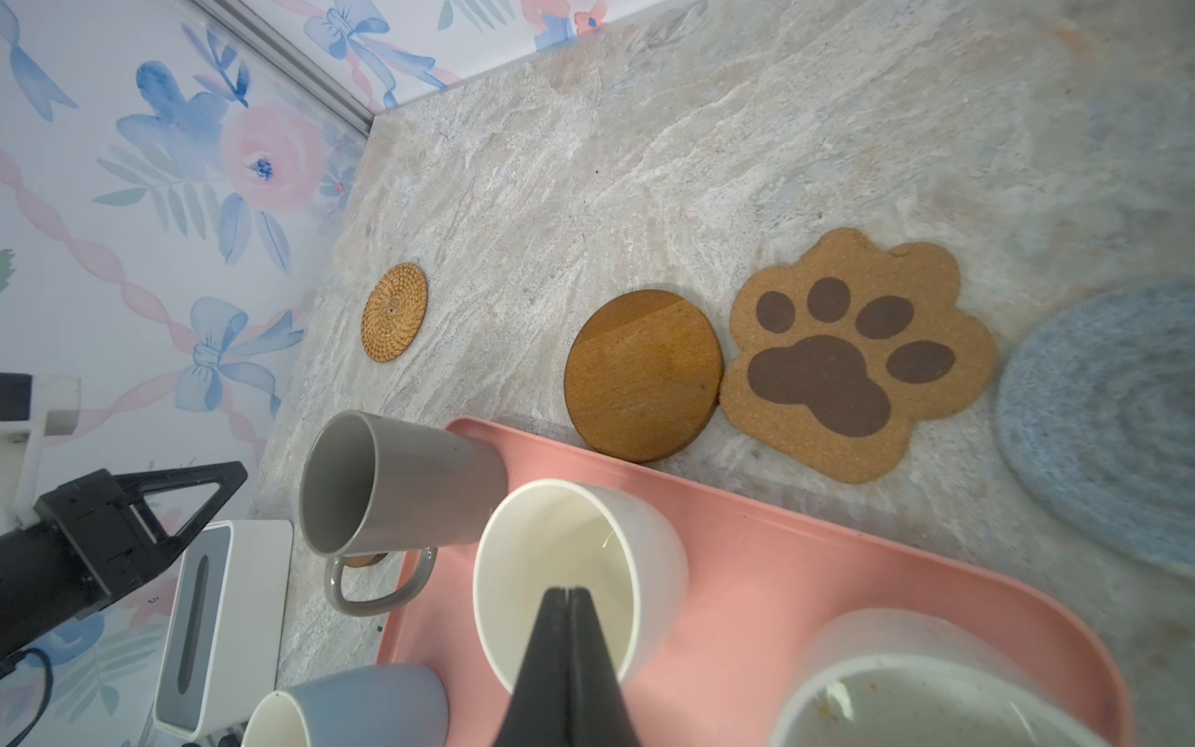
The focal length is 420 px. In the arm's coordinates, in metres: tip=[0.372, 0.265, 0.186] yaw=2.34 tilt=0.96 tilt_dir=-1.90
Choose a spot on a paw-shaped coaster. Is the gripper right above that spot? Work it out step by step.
Paw-shaped coaster: pixel (865, 356)
Spot straight below the gripper: (727, 566)
Offset right in the image ≈ 0.081 m
Offset up in the image ≈ 0.095 m
Image right, in the arm's axes = (cos(yaw), sin(yaw)) = (cos(2.34), sin(2.34)) = (-0.696, 0.718)
Image up, in the arm's axes = (-sin(yaw), cos(yaw)) = (-0.718, -0.696)
Move = offset right * image right + offset up * image up = 0.081 * (-0.696, 0.718) + 0.095 * (-0.718, -0.696) = (-0.125, -0.008) m
New position = tip + move = (0.372, 0.265) + (-0.125, -0.008) = (0.247, 0.257) m
Length of the move = sqrt((-0.125)^2 + (-0.008)^2) = 0.125 m
Lined up (within 0.02 m)? 0.125 >= 0.02, so no
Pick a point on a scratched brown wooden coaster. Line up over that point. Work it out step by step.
Scratched brown wooden coaster: pixel (645, 356)
Spot straight below the gripper: (727, 566)
Offset right in the image ≈ -0.035 m
Offset up in the image ≈ 0.119 m
Image right, in the arm's axes = (cos(yaw), sin(yaw)) = (cos(2.34), sin(2.34)) = (-0.696, 0.718)
Image up, in the arm's axes = (-sin(yaw), cos(yaw)) = (-0.718, -0.696)
Move = offset right * image right + offset up * image up = -0.035 * (-0.696, 0.718) + 0.119 * (-0.718, -0.696) = (-0.061, -0.108) m
New position = tip + move = (0.372, 0.265) + (-0.061, -0.108) = (0.311, 0.157) m
Length of the move = sqrt((-0.061)^2 + (-0.108)^2) = 0.124 m
Lined up before the move (within 0.02 m)? 0.124 >= 0.02, so no
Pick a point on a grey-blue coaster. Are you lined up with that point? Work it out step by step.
Grey-blue coaster: pixel (1055, 429)
Spot straight below the gripper: (727, 566)
Offset right in the image ≈ 0.137 m
Offset up in the image ≈ 0.052 m
Image right, in the arm's axes = (cos(yaw), sin(yaw)) = (cos(2.34), sin(2.34)) = (-0.696, 0.718)
Image up, in the arm's axes = (-sin(yaw), cos(yaw)) = (-0.718, -0.696)
Move = offset right * image right + offset up * image up = 0.137 * (-0.696, 0.718) + 0.052 * (-0.718, -0.696) = (-0.133, 0.062) m
New position = tip + move = (0.372, 0.265) + (-0.133, 0.062) = (0.239, 0.327) m
Length of the move = sqrt((-0.133)^2 + 0.062^2) = 0.147 m
Lined up (within 0.02 m)? 0.147 >= 0.02, so no
